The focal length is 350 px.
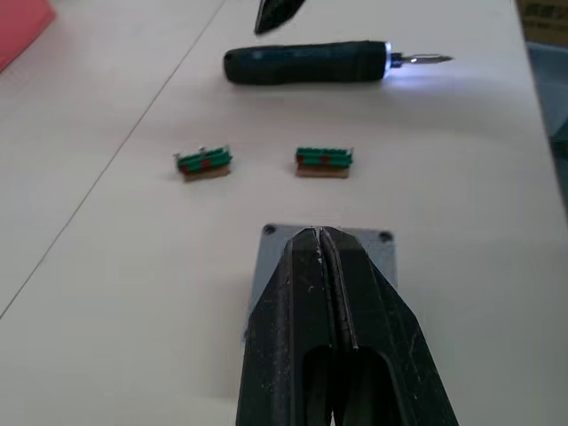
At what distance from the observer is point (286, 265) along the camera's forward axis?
0.073 m

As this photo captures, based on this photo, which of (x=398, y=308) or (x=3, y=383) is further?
(x=3, y=383)

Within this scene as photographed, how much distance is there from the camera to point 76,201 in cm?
30.1

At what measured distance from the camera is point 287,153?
0.318 m

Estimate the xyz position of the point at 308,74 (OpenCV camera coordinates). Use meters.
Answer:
(0.025, -0.144, 0.365)

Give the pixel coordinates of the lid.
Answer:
(373, 252)

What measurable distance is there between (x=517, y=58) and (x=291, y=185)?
12.53 inches

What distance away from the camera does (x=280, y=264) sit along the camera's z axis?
7.5cm

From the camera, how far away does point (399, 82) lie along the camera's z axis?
0.371 metres

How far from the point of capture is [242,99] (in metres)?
0.367

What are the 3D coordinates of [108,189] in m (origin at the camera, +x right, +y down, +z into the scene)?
(-0.156, -0.020, 0.307)

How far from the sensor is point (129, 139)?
1.123 ft

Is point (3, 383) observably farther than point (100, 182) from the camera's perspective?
No

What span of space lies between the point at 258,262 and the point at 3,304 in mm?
205

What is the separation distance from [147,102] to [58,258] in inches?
7.45

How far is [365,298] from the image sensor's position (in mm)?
64

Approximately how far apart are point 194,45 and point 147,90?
0.313 feet

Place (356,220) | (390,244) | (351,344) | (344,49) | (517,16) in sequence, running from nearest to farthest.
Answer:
(351,344) → (390,244) → (356,220) → (344,49) → (517,16)
